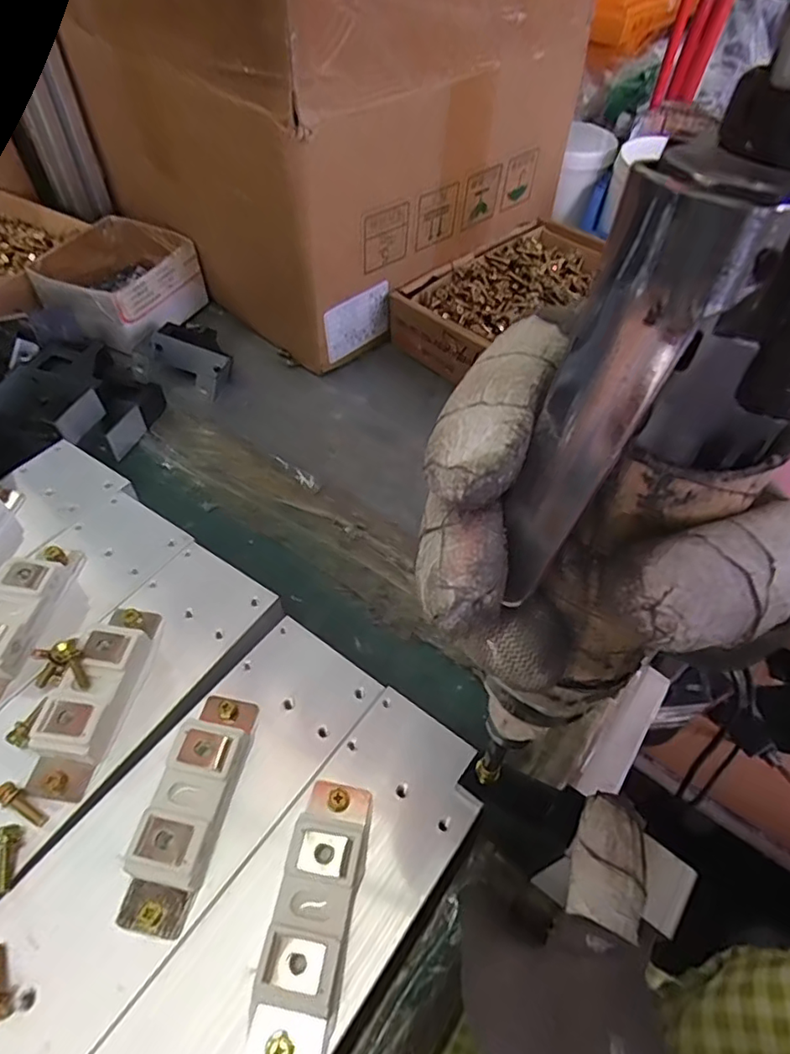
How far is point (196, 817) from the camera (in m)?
0.226
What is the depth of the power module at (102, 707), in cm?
26.4
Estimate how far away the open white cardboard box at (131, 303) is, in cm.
52.7
